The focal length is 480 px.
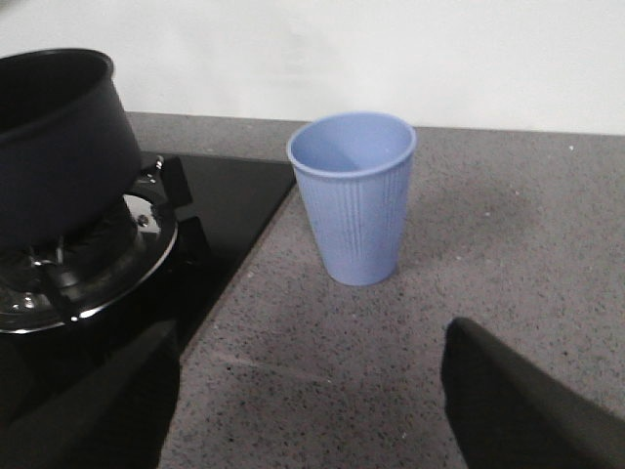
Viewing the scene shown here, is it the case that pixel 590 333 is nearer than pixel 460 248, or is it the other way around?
pixel 590 333

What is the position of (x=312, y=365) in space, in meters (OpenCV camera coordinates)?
(-0.003, 0.089, 0.303)

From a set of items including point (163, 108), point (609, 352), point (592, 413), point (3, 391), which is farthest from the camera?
point (163, 108)

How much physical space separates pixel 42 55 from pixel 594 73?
1.556 ft

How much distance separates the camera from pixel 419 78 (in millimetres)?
500

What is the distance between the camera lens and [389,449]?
25.6 centimetres

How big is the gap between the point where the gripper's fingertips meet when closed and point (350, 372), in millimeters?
189

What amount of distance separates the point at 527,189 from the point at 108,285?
354 millimetres

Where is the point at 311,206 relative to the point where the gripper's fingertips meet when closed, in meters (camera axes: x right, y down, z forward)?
(-0.004, -0.043, 0.190)

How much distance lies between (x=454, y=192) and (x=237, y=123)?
11.37 inches

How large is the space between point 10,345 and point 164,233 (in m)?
0.135

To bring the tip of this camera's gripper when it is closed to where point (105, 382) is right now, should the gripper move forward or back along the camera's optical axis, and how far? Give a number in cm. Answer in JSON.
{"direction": "back", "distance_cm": 3.4}

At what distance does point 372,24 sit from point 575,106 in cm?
21.4

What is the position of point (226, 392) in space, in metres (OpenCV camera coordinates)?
(-0.055, 0.103, 0.295)

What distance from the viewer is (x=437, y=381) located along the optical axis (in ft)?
0.934

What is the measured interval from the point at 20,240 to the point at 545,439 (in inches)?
12.35

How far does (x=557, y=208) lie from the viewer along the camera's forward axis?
394 mm

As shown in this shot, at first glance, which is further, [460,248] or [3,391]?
[460,248]

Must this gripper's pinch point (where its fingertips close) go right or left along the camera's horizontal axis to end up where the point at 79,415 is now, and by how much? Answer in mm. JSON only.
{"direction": "left", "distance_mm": 37}

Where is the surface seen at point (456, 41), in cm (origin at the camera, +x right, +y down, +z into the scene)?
(13.6, -17.7, 46.5)

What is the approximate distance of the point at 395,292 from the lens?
1.122 feet

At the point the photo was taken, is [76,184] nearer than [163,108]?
Yes

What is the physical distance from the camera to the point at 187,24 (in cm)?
54.7

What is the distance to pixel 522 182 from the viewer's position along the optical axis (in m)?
0.428

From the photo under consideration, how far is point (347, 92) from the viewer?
535mm

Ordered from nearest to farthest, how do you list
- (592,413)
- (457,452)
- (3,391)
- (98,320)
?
(592,413) < (457,452) < (3,391) < (98,320)

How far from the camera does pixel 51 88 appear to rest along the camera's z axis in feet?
1.265
